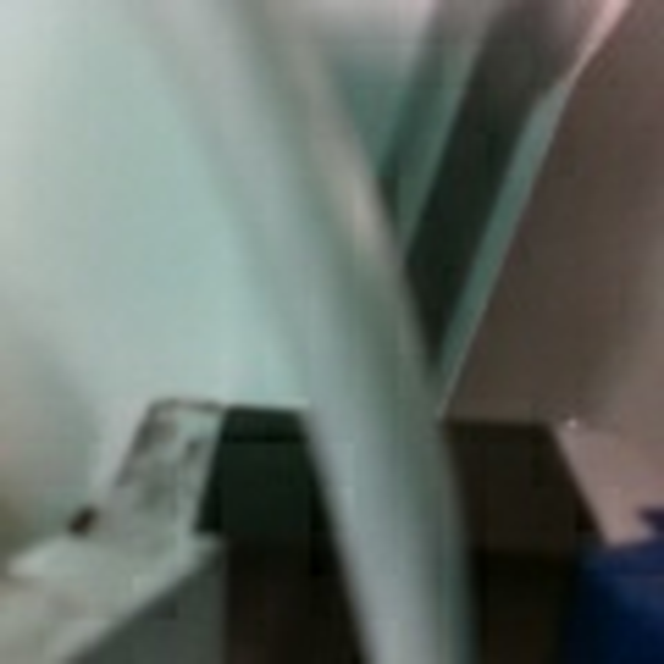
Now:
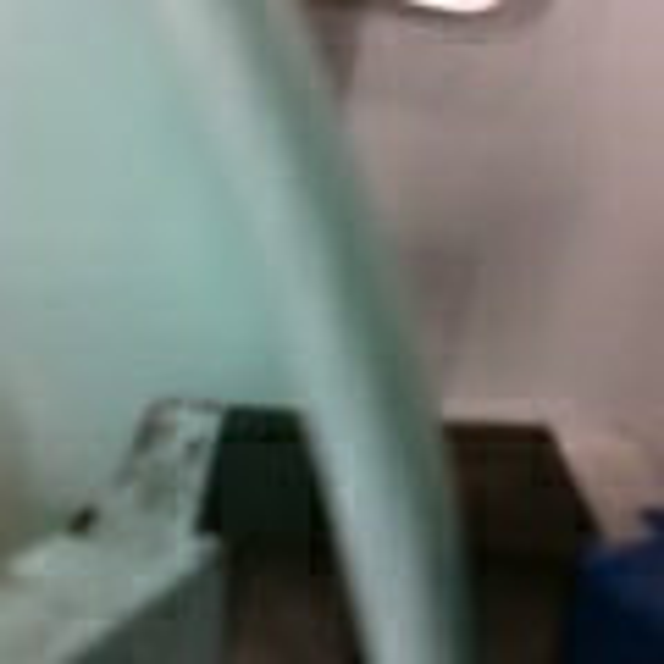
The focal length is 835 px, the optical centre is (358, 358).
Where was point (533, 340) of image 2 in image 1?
out of view
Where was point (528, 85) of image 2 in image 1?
out of view
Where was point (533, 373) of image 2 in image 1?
out of view
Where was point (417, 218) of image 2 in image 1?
out of view
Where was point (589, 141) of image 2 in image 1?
out of view
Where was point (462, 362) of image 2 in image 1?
out of view
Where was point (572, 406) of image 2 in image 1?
out of view
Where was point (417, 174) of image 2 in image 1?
out of view
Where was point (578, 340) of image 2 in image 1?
out of view
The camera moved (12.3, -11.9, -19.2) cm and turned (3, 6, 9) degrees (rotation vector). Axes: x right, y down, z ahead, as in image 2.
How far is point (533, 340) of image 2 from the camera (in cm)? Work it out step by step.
Same point in image 1: out of view, so can't triangulate
Estimated depth ≈ 30.9 cm
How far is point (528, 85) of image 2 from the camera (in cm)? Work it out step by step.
Same point in image 1: out of view, so can't triangulate
Estimated depth ≈ 29.2 cm
